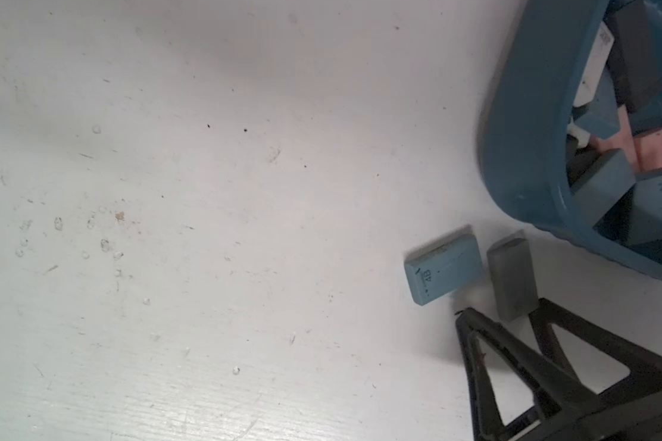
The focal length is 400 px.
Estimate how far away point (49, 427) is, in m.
0.206
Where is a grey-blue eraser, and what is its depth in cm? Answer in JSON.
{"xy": [606, 181], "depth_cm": 23.7}
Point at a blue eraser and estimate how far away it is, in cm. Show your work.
Pixel: (444, 268)
Edge pixels: (409, 285), (480, 252)
Size in the image = √((480 - 409)² + (285 - 252)²) = 78 px
Physical size ≈ 4.8 cm
Distance = focal length × physical size / size in the image = 400 × 4.8 / 78 = 24.6 cm
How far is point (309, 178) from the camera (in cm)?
21.4
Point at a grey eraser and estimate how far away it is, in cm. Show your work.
Pixel: (507, 257)
Edge pixels: (505, 238), (520, 316)
Size in the image = √((520 - 505)² + (316 - 238)²) = 79 px
Physical size ≈ 4.9 cm
Distance = focal length × physical size / size in the image = 400 × 4.9 / 79 = 24.8 cm
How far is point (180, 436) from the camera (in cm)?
22.4
